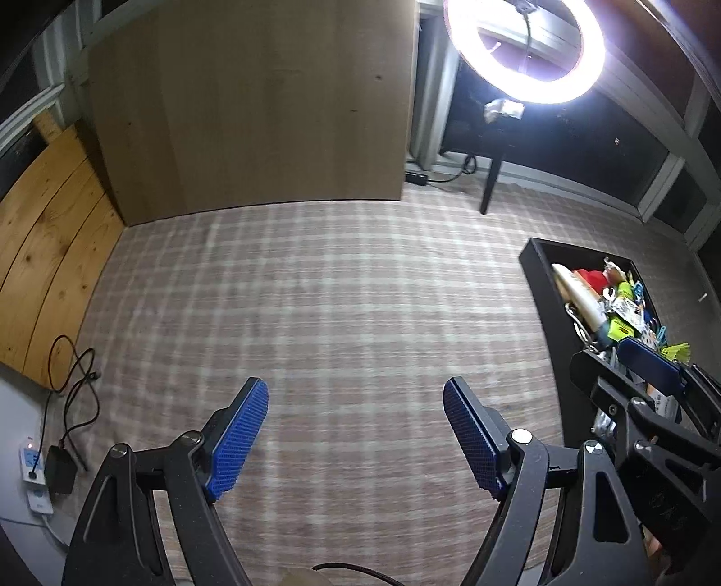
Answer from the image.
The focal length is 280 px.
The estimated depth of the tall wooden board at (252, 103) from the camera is 29.2 cm.
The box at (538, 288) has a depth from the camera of 32.7 cm.
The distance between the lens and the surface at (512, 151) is 48.2 cm.
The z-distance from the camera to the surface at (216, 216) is 39.9 cm.
